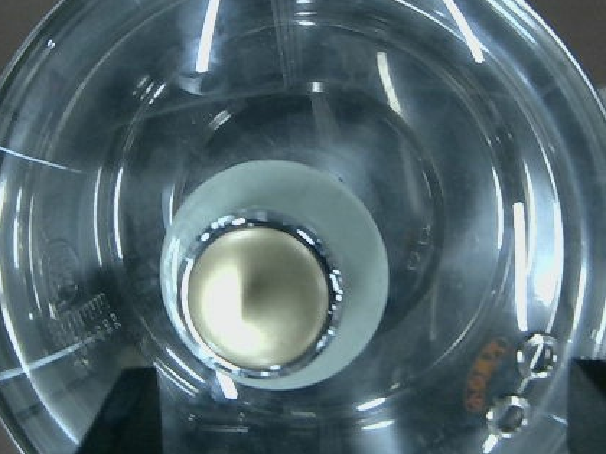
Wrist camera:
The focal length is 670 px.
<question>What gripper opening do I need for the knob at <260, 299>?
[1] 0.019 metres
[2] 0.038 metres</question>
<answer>[2] 0.038 metres</answer>
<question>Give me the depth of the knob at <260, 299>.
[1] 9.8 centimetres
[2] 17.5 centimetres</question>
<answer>[2] 17.5 centimetres</answer>
